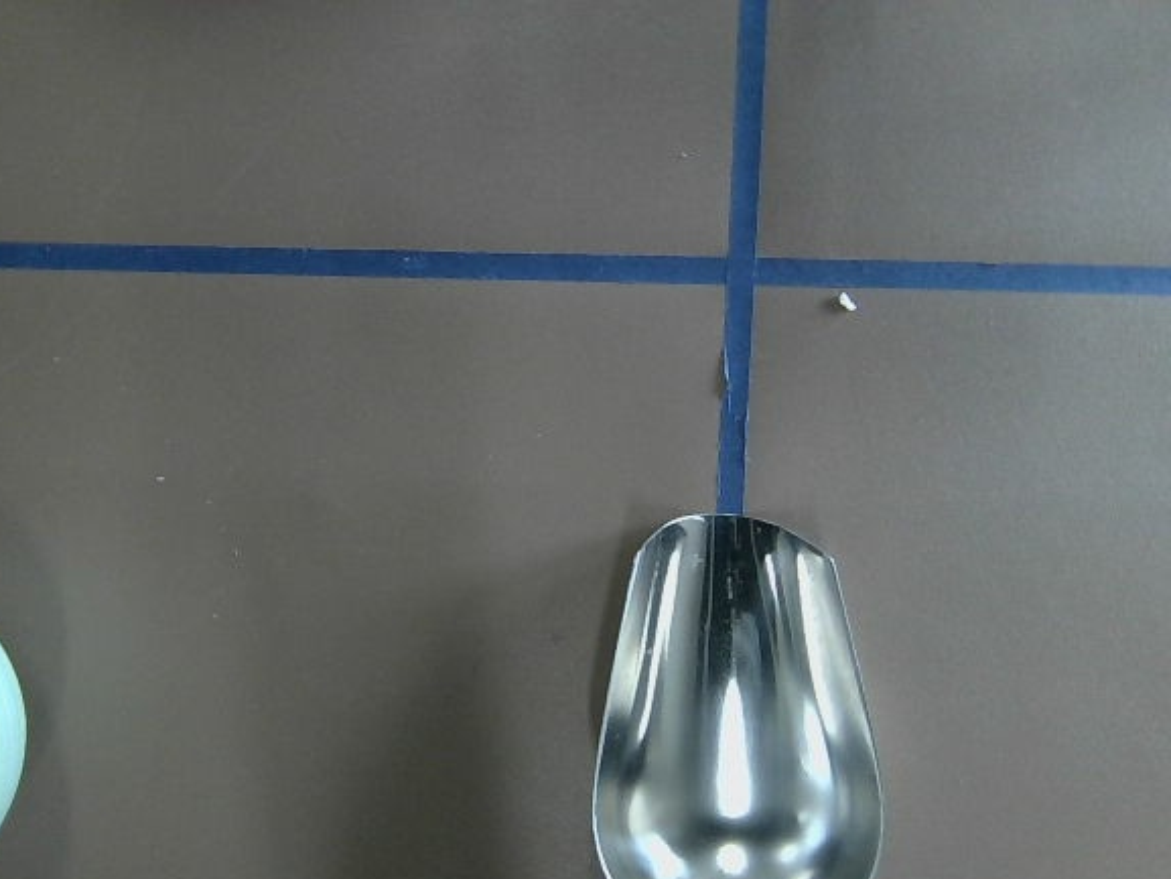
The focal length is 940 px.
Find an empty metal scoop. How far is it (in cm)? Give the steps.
Position in the image: (741, 772)
Edge pixels: (597, 741), (873, 741)
Span in pixels = 873 − 597 = 276 px
True span ≈ 9.6 cm
Depth = focal length × true span ÷ span in pixels = 940 × 9.6 ÷ 276 = 32.7 cm
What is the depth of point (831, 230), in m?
0.340
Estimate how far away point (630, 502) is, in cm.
34.8
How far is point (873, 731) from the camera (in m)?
0.347
